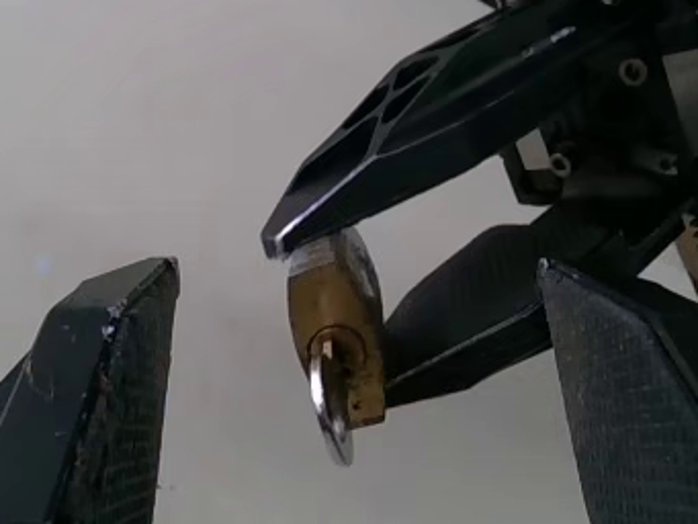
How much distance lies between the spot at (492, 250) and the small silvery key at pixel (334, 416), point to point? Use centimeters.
That's roughly 5.6 cm.

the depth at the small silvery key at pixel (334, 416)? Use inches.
Estimated at 4.5 in.

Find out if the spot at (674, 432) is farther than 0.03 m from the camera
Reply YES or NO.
YES

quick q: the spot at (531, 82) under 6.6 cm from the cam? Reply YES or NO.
NO

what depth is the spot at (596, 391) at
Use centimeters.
Its depth is about 8.9 cm.

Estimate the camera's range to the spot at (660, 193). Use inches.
Estimated at 6.0 in.

